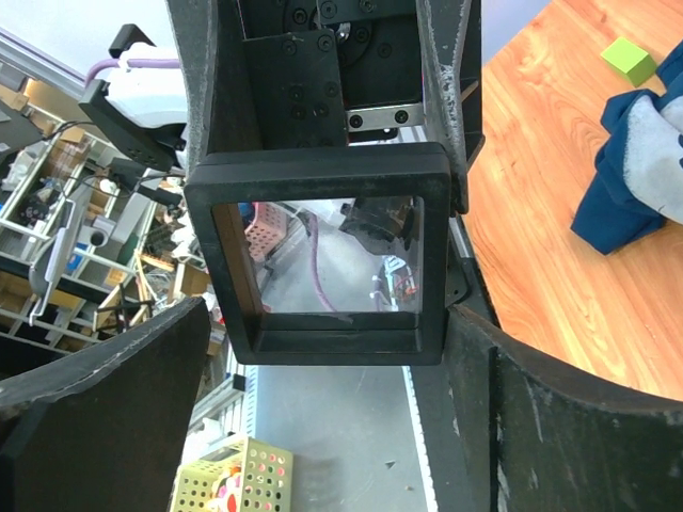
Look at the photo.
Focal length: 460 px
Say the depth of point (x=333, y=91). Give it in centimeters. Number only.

18.9

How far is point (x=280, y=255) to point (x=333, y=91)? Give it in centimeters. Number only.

78.1

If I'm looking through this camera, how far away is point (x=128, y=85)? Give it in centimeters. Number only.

39.5

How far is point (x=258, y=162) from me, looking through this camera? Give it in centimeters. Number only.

12.1

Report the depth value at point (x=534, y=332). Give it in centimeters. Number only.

43.9

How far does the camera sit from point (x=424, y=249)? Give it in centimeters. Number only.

12.3

